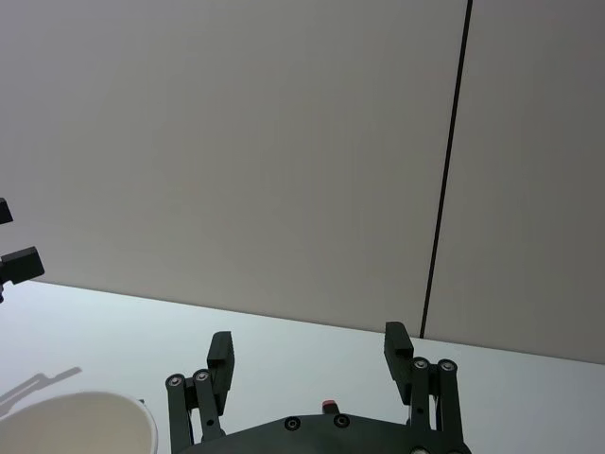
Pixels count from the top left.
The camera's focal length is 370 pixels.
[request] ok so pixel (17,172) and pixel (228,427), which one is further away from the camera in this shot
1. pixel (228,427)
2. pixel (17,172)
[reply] 2. pixel (17,172)
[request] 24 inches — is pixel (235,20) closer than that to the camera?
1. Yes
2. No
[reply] 1. Yes
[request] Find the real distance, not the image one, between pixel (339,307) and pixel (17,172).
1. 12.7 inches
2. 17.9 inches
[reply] 2. 17.9 inches
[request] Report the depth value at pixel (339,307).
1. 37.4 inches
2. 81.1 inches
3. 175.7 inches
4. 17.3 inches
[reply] 4. 17.3 inches
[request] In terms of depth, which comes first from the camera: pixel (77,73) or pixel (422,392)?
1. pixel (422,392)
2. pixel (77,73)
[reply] 1. pixel (422,392)
